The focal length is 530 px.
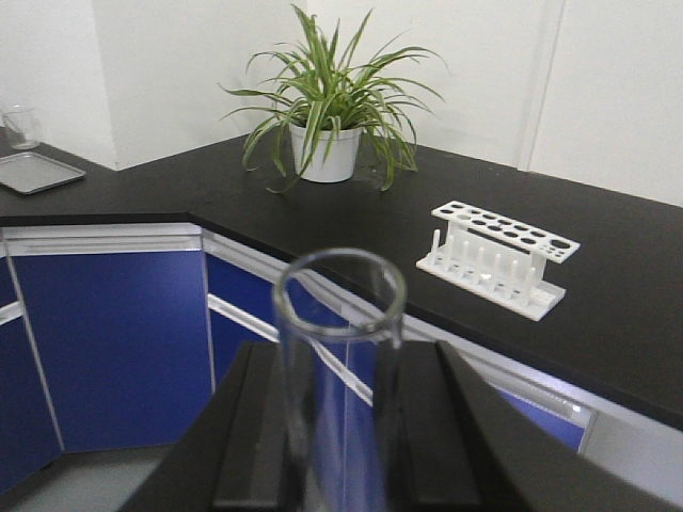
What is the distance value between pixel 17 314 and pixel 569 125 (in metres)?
1.316

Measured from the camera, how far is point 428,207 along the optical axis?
3.706ft

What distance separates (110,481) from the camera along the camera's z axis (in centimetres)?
136.2

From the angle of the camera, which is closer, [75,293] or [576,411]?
[576,411]

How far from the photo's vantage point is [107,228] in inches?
42.09

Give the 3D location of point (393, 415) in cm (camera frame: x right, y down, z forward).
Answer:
(0.9, 3.1, 9.3)

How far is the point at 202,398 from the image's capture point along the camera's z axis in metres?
1.324

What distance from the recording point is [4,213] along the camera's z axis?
40.19 inches

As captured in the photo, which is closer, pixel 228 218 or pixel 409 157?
pixel 228 218

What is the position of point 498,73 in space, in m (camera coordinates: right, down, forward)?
(0.395, -0.422, 1.331)

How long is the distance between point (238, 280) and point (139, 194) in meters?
0.280

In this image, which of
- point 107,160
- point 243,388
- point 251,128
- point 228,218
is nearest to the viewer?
point 243,388

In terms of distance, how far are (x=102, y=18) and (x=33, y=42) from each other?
258 mm

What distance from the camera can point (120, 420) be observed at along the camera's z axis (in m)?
1.319

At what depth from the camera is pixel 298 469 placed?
0.294 ft

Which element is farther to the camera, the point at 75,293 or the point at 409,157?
the point at 409,157

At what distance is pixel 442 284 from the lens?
33.76 inches

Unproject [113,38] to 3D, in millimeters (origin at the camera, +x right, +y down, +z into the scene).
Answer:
(-482, -428, 1126)

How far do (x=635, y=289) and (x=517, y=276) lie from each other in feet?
0.684

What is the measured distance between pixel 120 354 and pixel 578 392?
38.42 inches

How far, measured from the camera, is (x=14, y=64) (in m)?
1.320

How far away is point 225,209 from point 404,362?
1.006 m

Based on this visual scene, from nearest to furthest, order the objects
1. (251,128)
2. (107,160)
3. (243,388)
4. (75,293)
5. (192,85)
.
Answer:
(243,388)
(75,293)
(107,160)
(192,85)
(251,128)
